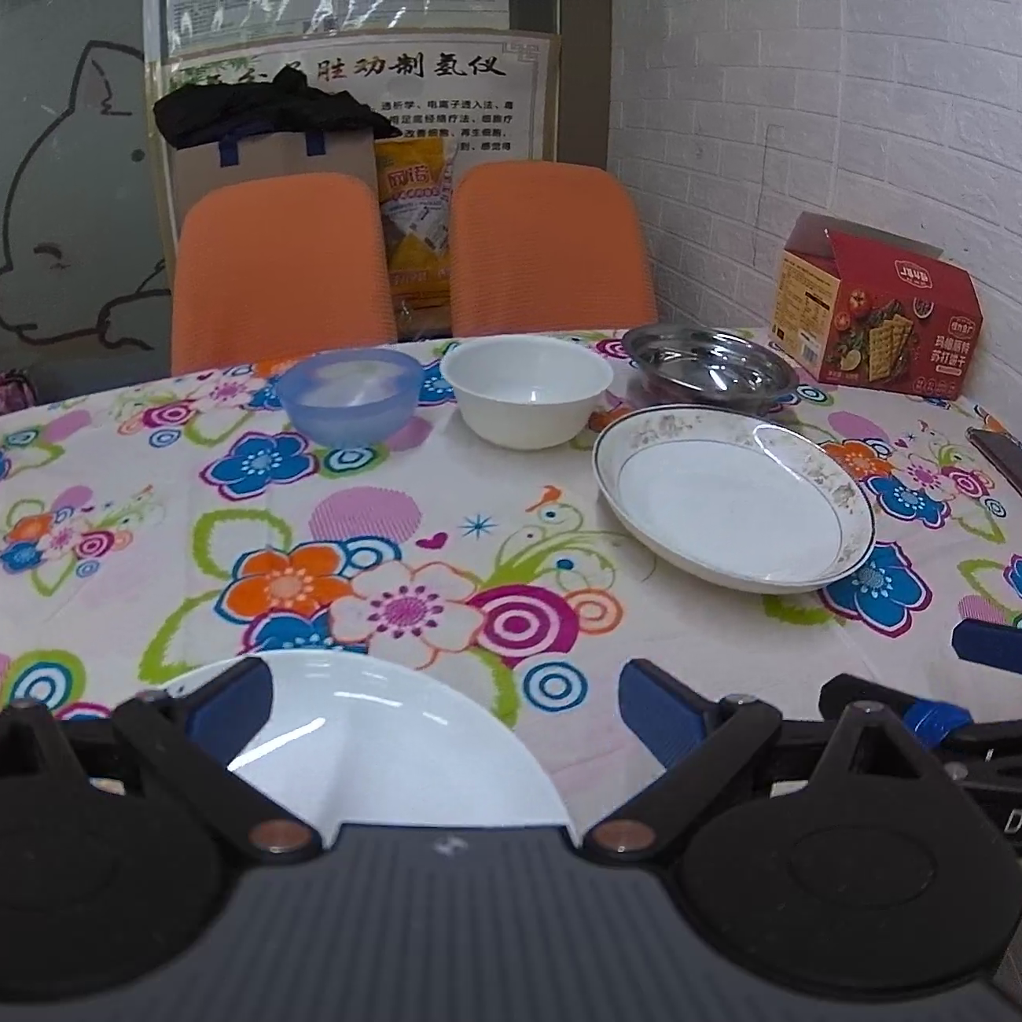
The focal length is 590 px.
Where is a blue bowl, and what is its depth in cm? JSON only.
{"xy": [343, 384], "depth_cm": 42.0}
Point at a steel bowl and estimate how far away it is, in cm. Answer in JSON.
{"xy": [683, 363], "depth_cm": 44.6}
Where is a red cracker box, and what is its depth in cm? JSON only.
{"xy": [867, 310], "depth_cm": 43.8}
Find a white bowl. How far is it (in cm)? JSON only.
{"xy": [531, 381], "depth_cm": 42.7}
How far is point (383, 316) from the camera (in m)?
0.863
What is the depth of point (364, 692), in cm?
20.5
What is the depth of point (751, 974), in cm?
3.7
